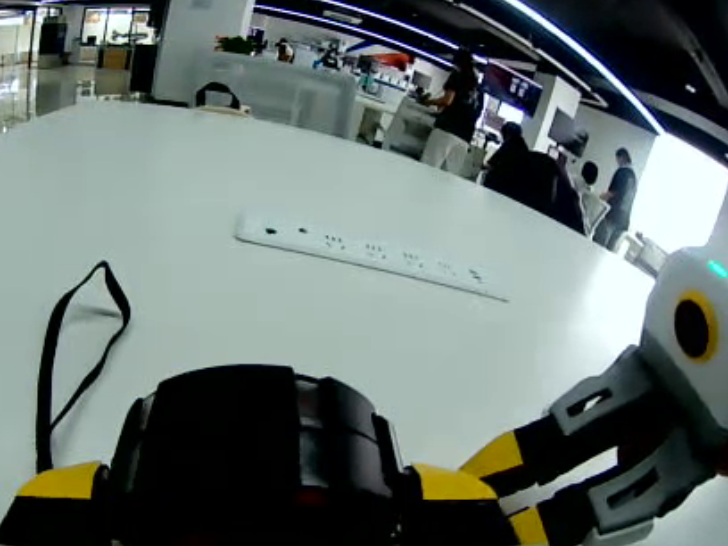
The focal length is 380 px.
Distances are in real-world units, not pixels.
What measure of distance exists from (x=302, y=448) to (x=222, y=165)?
45.1cm

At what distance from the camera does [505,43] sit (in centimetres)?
515.4

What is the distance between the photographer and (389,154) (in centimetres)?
88.6

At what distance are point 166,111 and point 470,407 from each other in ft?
2.58

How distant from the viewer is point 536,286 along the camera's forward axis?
479 millimetres

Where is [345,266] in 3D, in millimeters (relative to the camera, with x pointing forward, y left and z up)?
(327, 16, 5)

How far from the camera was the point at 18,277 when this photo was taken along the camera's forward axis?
0.555ft

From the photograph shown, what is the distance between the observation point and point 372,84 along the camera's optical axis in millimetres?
4900

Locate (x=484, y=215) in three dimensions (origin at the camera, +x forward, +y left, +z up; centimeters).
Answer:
(70.5, -23.9, 11.2)

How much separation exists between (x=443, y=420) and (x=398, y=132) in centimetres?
300.8

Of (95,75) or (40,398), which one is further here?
(95,75)

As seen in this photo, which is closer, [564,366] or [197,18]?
[564,366]

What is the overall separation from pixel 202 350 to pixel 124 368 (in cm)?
4.6

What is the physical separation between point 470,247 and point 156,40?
562.0 centimetres

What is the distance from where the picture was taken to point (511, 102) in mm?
3178

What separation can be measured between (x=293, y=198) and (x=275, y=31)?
6.28 meters

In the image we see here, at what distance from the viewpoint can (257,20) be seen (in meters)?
5.03

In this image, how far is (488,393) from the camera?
0.822 feet

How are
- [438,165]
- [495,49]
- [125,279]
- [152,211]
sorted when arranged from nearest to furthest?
1. [125,279]
2. [152,211]
3. [438,165]
4. [495,49]

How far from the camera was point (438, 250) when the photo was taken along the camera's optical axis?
0.44 metres

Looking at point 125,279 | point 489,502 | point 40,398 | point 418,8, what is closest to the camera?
point 489,502

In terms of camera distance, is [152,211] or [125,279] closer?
[125,279]

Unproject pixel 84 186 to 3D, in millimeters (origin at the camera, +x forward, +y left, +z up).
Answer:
(297, 275, 95)
